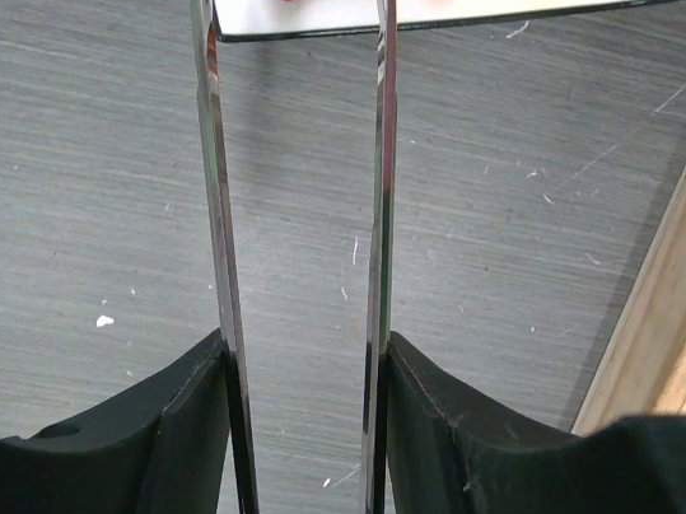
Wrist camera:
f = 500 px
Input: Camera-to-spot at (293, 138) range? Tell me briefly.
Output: Depth: 262 millimeters.
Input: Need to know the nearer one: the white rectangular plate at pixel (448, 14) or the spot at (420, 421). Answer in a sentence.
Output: It's the spot at (420, 421).
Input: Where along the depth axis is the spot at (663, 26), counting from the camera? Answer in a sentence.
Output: The spot at (663, 26) sits about 260 millimeters away.
